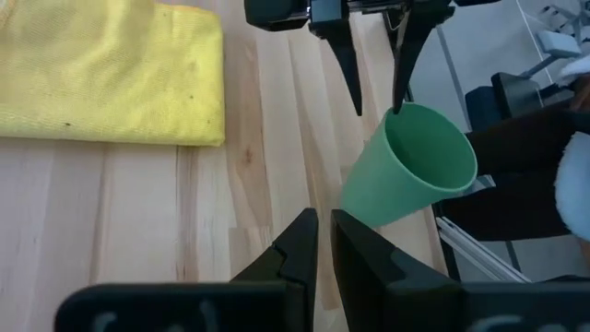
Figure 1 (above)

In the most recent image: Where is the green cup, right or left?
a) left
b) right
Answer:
b
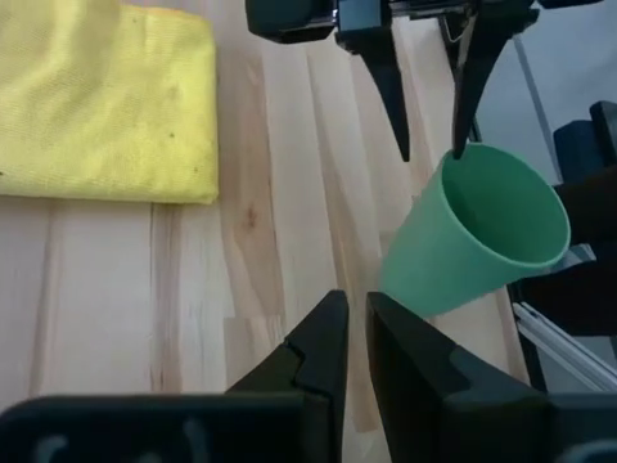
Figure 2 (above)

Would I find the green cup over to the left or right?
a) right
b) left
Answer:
a
